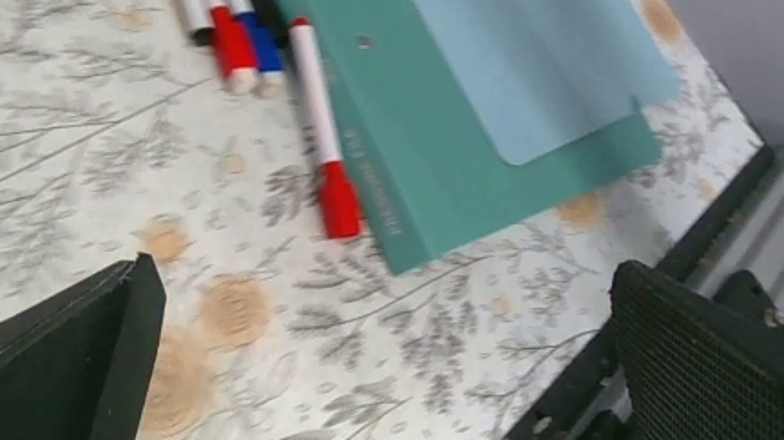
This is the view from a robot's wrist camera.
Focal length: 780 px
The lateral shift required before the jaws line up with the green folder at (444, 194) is 2.7 centimetres to the right.
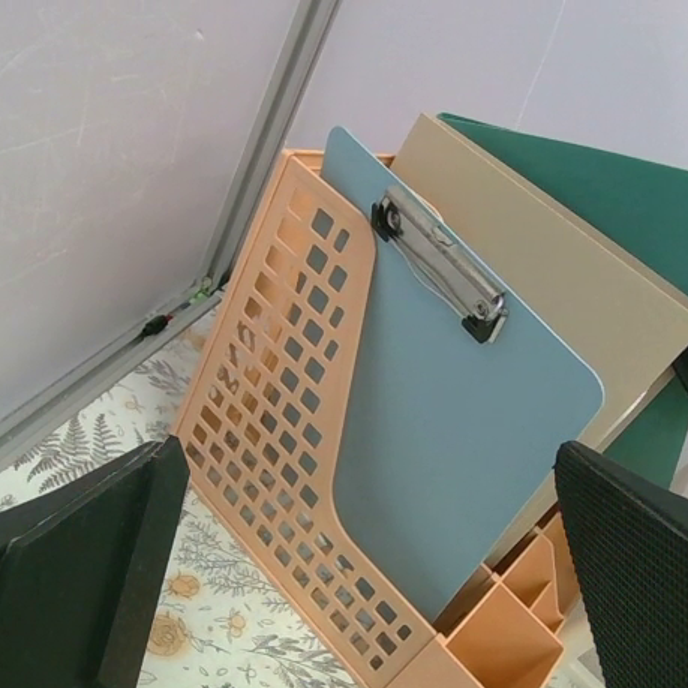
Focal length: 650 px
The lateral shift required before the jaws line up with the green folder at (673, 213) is 18.8 centimetres to the right.
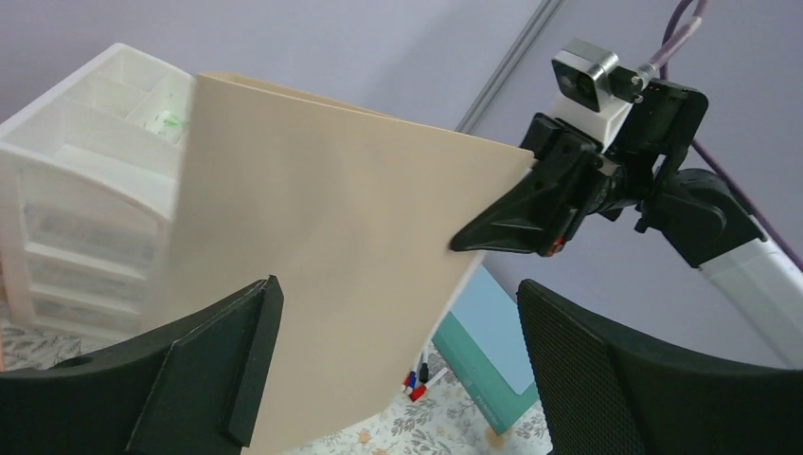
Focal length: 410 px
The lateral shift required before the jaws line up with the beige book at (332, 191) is 3.7 centimetres to the left.
